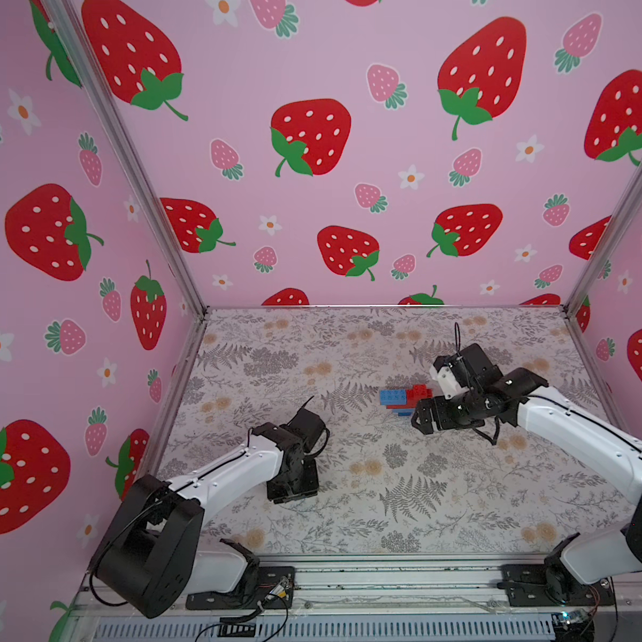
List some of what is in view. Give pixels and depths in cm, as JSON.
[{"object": "aluminium front rail frame", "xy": [514, 597], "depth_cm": 73.9}]
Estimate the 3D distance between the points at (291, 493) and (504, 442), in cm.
52.0
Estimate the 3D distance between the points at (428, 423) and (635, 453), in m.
0.349
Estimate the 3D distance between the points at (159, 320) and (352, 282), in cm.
54.6
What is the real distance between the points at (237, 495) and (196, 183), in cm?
78.5
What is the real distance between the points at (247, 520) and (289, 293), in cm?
66.5
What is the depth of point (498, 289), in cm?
123.2
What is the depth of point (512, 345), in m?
1.147
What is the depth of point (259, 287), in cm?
120.7
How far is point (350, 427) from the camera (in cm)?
98.0
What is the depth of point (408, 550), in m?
0.797
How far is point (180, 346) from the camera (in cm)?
118.4
